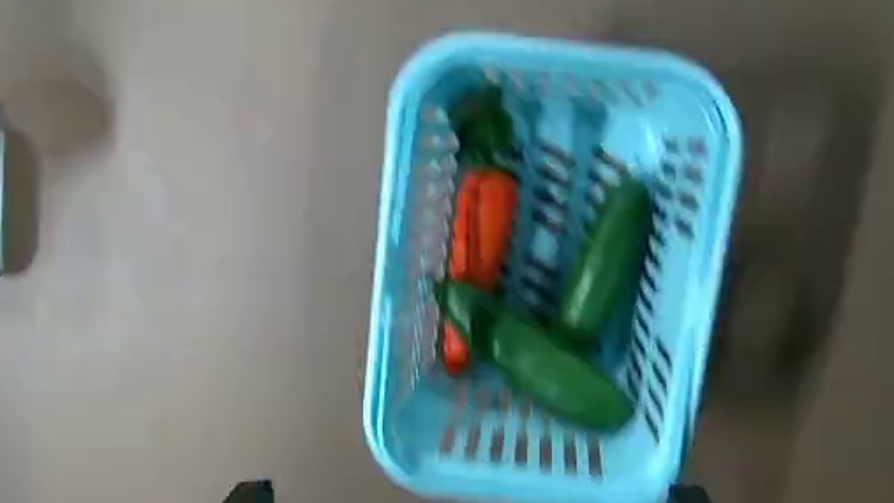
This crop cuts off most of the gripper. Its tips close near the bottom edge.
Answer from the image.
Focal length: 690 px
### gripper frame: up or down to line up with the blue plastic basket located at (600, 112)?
up

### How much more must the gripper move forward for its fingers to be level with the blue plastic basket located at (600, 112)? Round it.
39 centimetres

